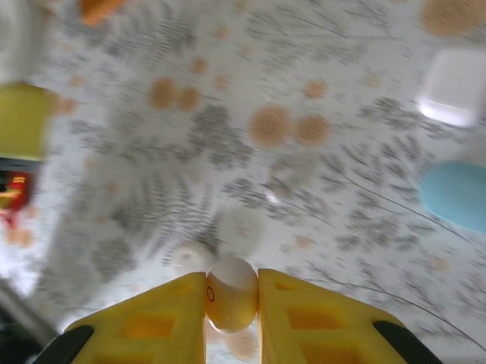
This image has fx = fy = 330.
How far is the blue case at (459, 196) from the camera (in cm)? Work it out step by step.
Physical size ~ 4.0 cm
Edges: (453, 222), (468, 163)
Apparent size = sqrt((468 - 453)**2 + (222 - 163)**2) = 61 px
Depth = focal length * physical size / apparent size = 330 * 4.0 / 61 = 21.6 cm
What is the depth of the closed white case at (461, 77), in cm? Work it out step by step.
Physical size ~ 5.4 cm
Edges: (442, 122), (474, 48)
Apparent size = sqrt((474 - 442)**2 + (122 - 48)**2) = 81 px
Depth = focal length * physical size / apparent size = 330 * 5.4 / 81 = 22.0 cm
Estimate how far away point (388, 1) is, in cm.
27.9
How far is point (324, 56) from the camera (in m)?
0.300
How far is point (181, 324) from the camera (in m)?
0.064
